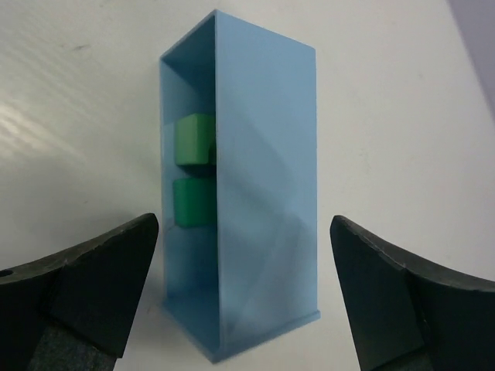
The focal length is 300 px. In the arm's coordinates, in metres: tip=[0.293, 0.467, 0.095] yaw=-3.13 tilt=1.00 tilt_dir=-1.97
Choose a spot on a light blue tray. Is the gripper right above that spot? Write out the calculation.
Light blue tray: pixel (263, 193)
Going straight down, the gripper lands at: (239, 221)
Gap right in the image ≈ 0.014 m
Gap up in the image ≈ 0.014 m
Image right, in the arm's axes = (cos(yaw), sin(yaw)) = (cos(-3.13), sin(-3.13)) = (-1.000, -0.012)
Image up, in the arm's axes = (-sin(yaw), cos(yaw)) = (0.012, -1.000)
Move = gap right × image right + gap up × image up = 0.014 × (-1.000, -0.012) + 0.014 × (0.012, -1.000) = (-0.014, -0.014) m
Goal = tip + move = (0.293, 0.467) + (-0.014, -0.014) = (0.279, 0.453) m
Distance to move = √((-0.014)² + (-0.014)²) = 0.01980 m
Lined up (within 0.02 m)? 0.01980 < 0.02, so yes
